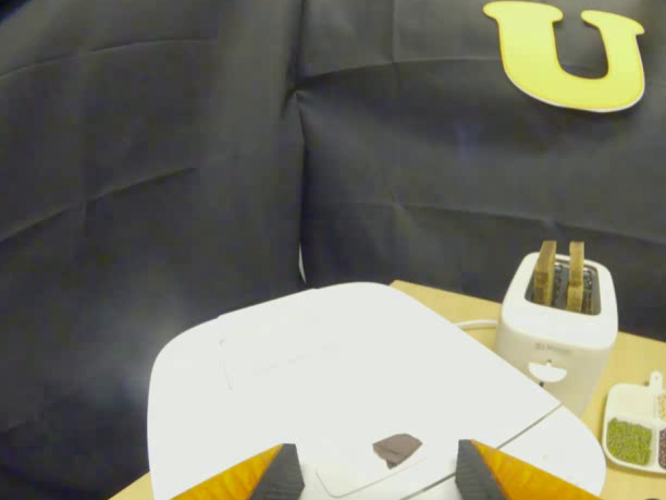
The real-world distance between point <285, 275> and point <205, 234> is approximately 22 cm.
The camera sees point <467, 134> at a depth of 57 cm.
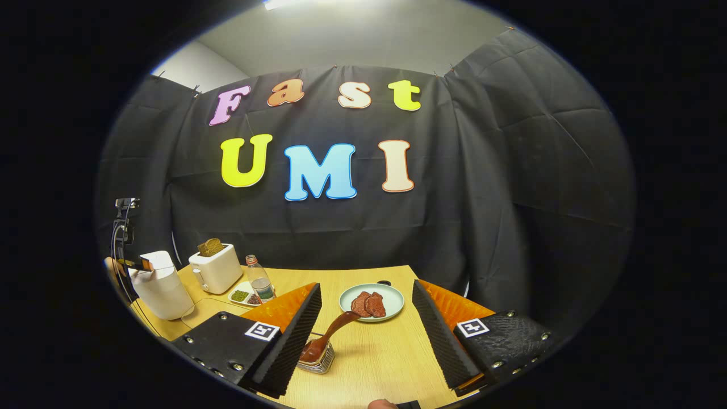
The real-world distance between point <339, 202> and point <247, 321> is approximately 85 cm.
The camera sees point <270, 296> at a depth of 42 cm.
